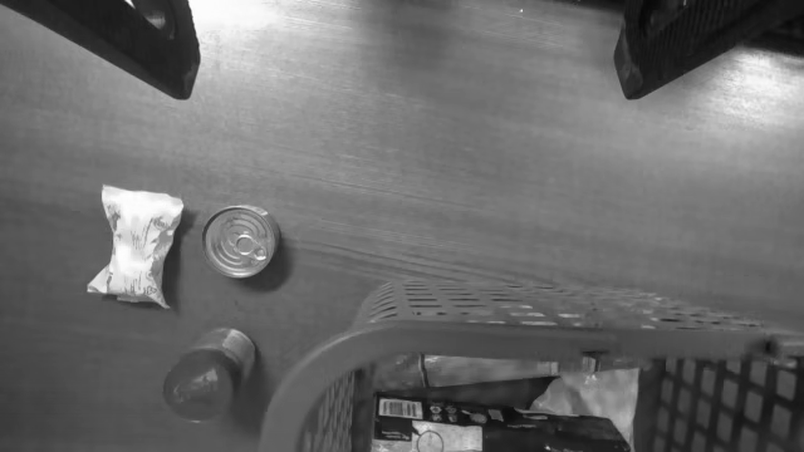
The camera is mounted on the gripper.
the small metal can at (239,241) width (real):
7.8 centimetres
